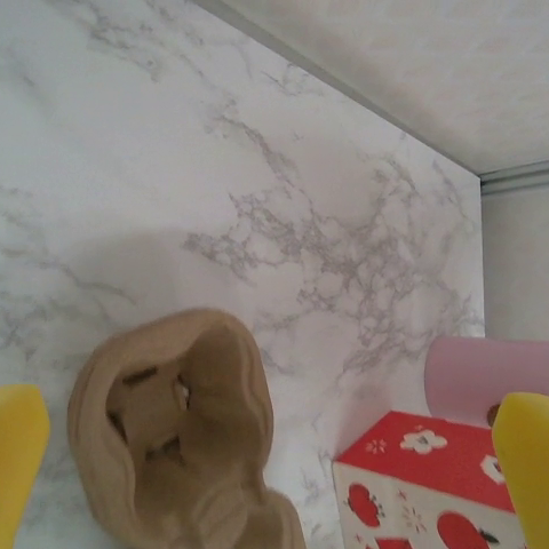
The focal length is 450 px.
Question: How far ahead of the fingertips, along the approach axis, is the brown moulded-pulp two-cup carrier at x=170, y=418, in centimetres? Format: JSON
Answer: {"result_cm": 11.3}

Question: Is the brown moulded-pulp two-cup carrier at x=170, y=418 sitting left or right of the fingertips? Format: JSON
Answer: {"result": "left"}

